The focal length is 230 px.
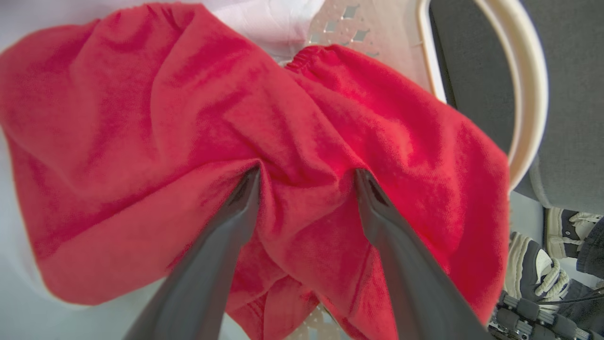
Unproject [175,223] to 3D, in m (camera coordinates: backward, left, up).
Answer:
(-0.092, 0.051, -0.025)

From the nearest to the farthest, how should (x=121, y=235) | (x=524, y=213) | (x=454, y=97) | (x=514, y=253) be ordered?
1. (x=121, y=235)
2. (x=454, y=97)
3. (x=514, y=253)
4. (x=524, y=213)

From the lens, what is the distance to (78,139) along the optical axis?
0.300 feet

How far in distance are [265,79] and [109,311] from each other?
139 millimetres

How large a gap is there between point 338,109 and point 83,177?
0.11 m

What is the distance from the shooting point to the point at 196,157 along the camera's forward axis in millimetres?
101

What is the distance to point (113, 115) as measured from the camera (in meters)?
0.10

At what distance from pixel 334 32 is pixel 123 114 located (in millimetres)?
110

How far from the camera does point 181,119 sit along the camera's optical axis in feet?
0.32

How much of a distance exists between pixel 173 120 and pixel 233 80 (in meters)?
0.03

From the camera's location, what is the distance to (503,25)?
0.273ft

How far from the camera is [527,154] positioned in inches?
3.78

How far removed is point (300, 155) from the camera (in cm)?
9.9

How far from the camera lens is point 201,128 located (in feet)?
0.33

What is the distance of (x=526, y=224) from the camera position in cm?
58.1

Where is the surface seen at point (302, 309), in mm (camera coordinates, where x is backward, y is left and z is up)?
(-142, -1, -92)

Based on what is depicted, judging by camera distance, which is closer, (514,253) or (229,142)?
(229,142)

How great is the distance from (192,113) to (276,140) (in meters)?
0.04

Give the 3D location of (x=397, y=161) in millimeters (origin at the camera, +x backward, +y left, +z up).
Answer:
(-100, -42, 1)

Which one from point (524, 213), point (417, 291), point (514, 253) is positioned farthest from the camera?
point (524, 213)

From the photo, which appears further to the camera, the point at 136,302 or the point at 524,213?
the point at 524,213

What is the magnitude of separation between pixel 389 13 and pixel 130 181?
0.14m
